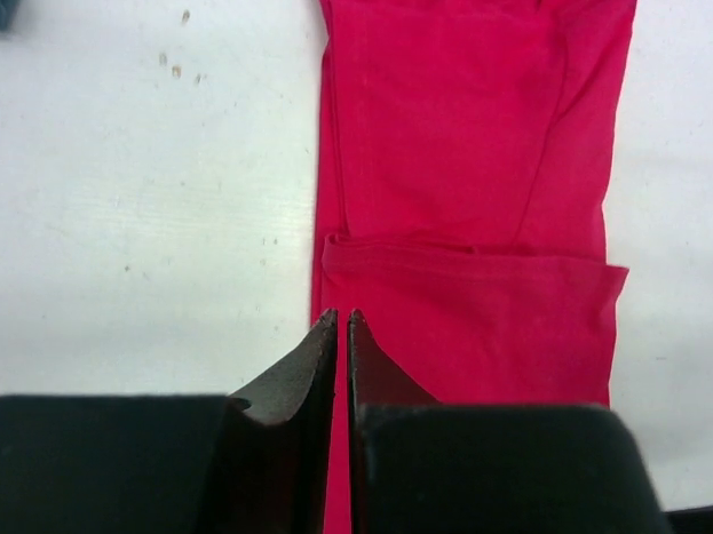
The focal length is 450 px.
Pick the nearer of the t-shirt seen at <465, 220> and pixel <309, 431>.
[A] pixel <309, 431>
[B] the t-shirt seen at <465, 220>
A
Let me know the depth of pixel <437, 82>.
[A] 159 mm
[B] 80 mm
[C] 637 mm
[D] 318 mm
D
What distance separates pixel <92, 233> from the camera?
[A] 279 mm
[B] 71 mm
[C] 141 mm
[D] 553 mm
A
